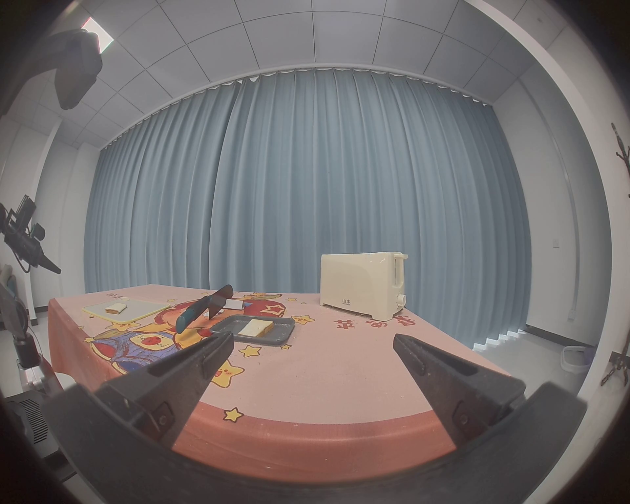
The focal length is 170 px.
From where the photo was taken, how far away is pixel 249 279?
125.0 cm

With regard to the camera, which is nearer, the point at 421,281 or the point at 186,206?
the point at 421,281

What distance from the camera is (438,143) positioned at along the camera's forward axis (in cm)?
115.9

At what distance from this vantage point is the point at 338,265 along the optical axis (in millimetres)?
466

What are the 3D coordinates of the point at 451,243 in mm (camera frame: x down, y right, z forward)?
(-71, 1057, 1133)

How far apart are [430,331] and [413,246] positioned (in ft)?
3.373

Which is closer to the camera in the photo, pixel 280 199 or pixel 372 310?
pixel 372 310

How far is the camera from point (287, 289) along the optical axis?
1193 millimetres

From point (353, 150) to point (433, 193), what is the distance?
0.711 metres

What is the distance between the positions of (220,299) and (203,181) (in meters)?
1.314

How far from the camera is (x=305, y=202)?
3.969ft

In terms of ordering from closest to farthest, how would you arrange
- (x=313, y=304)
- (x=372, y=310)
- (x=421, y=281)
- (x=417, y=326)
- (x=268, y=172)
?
(x=417, y=326)
(x=372, y=310)
(x=313, y=304)
(x=421, y=281)
(x=268, y=172)

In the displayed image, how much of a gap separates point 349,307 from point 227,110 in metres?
1.980

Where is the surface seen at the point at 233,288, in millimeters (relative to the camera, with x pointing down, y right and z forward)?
(270, -617, 1210)

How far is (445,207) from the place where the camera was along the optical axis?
1145mm

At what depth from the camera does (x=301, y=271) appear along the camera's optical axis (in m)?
1.197

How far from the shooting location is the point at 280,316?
16.47 inches

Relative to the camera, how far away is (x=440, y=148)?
115.6 centimetres

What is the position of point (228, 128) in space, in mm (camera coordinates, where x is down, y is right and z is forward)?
(-1117, -785, 1237)

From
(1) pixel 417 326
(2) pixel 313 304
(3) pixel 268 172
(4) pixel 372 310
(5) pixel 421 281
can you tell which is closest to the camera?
(1) pixel 417 326

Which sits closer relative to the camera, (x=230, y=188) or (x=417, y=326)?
(x=417, y=326)

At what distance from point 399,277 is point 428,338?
16.9cm

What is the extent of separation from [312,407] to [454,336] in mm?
1597
